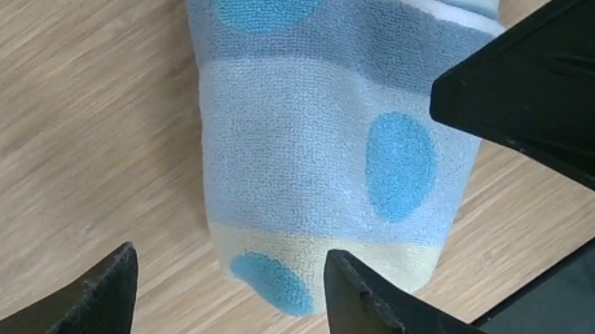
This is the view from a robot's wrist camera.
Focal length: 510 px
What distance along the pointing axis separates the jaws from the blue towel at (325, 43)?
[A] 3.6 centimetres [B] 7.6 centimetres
[B]
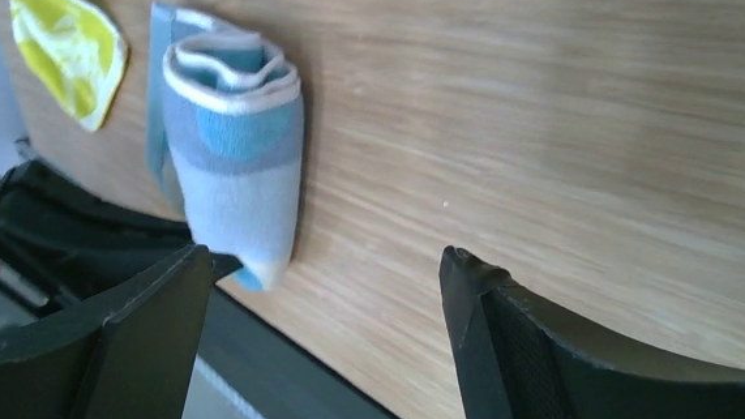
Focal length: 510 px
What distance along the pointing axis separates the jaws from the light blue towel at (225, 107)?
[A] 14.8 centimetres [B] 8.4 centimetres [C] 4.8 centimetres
[B]
